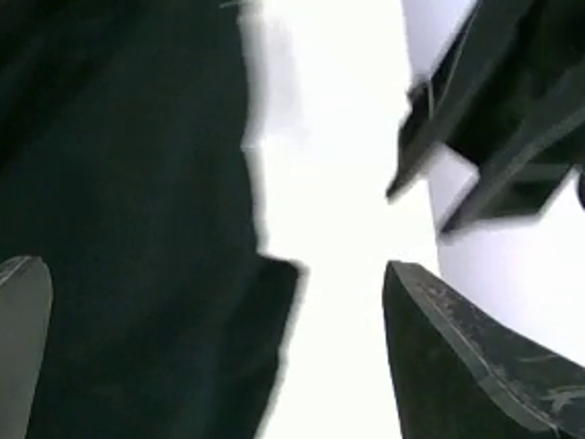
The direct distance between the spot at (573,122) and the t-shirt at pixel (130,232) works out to 17 cm.
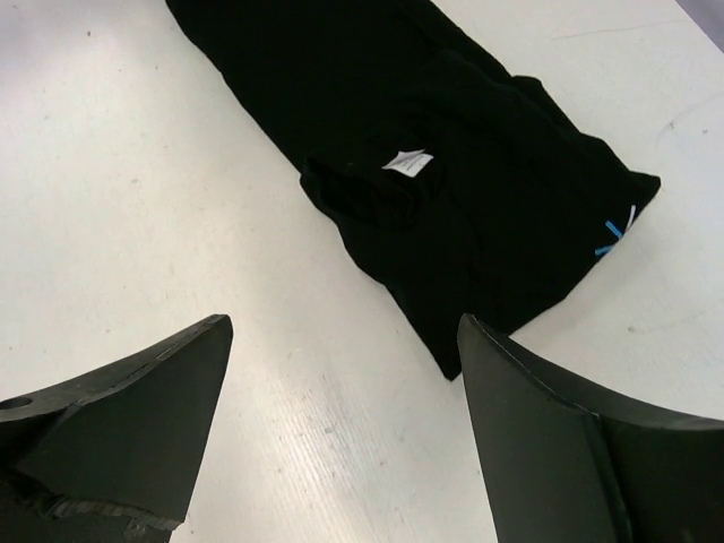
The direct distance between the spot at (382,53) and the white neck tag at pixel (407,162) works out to 12 cm.
